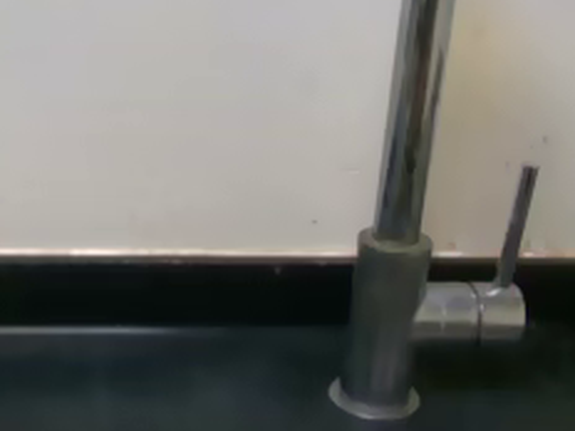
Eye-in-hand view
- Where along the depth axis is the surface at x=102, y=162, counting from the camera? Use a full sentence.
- The distance from the camera to the surface at x=102, y=162 comes out to 46.9cm.
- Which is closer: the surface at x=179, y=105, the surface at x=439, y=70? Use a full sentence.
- Out of the surface at x=179, y=105 and the surface at x=439, y=70, closest to the camera is the surface at x=439, y=70.
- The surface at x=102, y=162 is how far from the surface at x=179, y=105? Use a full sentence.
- From the surface at x=179, y=105 to the surface at x=102, y=162 it is 5.5cm.
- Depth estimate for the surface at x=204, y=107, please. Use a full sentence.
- The camera depth at the surface at x=204, y=107 is 46.8cm.
